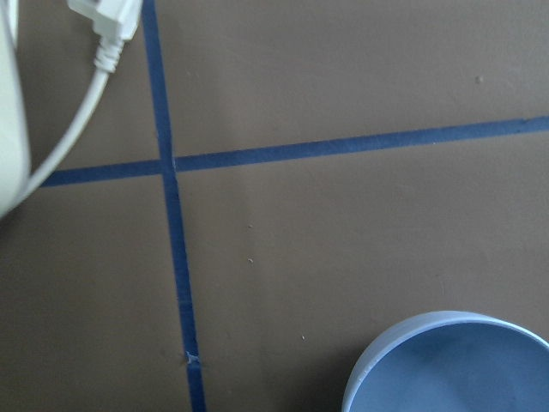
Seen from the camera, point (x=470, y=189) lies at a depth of 10.3 inches.
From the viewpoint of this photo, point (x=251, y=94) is 10.2 inches away.
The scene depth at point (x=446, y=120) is 10.2 inches.
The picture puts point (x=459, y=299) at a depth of 10.6 inches.
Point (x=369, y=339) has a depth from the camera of 10.7 inches.
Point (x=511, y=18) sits 10.0 inches from the camera.
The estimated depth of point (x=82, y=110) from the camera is 10.1 inches.
